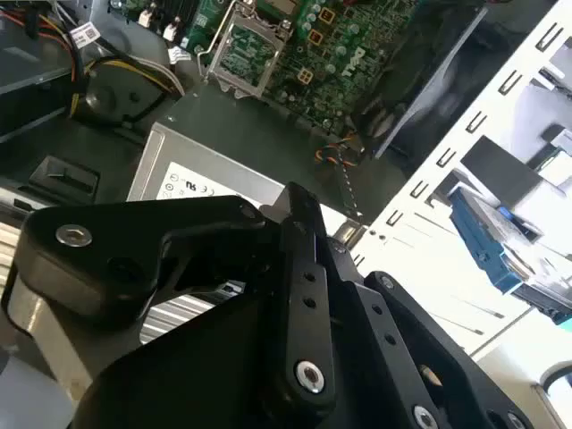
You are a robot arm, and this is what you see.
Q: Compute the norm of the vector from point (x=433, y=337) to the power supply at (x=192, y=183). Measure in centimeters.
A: About 16.4 centimeters
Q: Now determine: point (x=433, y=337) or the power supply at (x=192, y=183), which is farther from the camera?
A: The power supply at (x=192, y=183)
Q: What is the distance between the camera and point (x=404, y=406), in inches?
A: About 2.4 inches
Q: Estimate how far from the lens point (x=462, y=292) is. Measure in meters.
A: About 0.477 meters
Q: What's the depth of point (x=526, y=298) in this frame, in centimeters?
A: About 26.8 centimeters
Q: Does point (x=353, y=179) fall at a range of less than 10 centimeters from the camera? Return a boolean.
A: False
